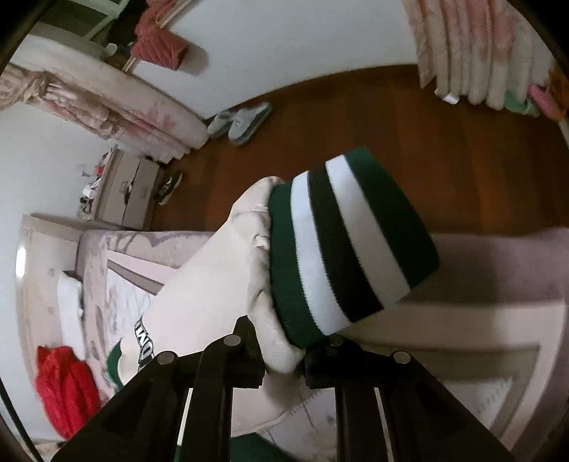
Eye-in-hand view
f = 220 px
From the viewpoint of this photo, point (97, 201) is 87 centimetres away.
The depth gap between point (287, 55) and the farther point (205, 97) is 25 centimetres.
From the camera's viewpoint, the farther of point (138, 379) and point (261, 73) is point (261, 73).
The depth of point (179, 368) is 6 centimetres.
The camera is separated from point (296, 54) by 55 centimetres.
